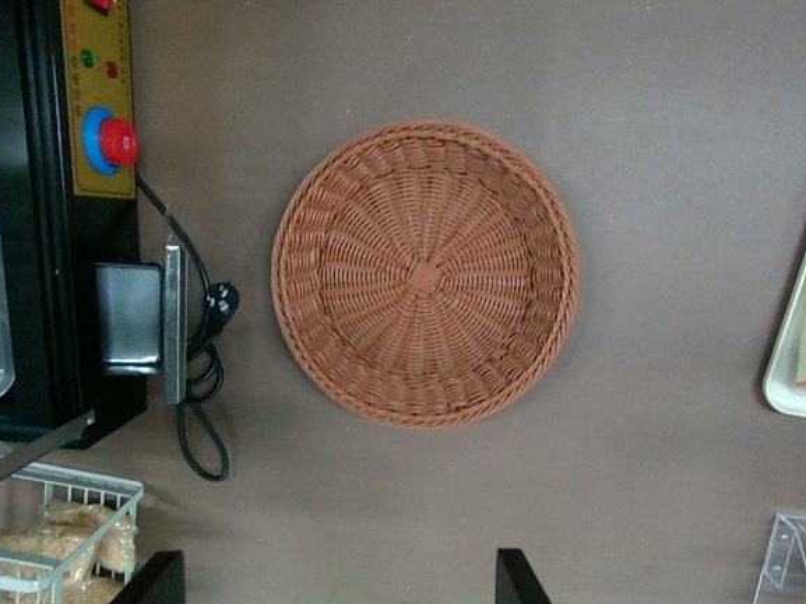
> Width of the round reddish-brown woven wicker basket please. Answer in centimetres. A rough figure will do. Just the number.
29
